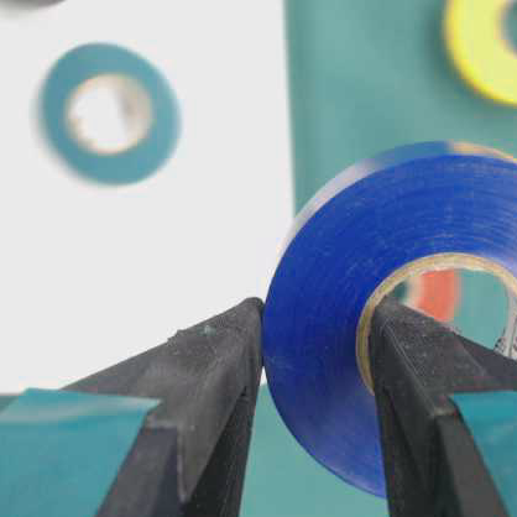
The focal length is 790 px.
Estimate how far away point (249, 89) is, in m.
0.385
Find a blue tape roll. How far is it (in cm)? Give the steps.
Location: (90, 61)
Opposite edges: (58, 62), (160, 164)
Size in the image = √((160 - 58)² + (164 - 62)²) = 144 px
Real size ≈ 6.9 cm
Depth = focal length × real size / size in the image = 790 × 6.9 / 144 = 37.9 cm
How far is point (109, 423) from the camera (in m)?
0.088
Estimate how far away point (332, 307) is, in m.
0.151
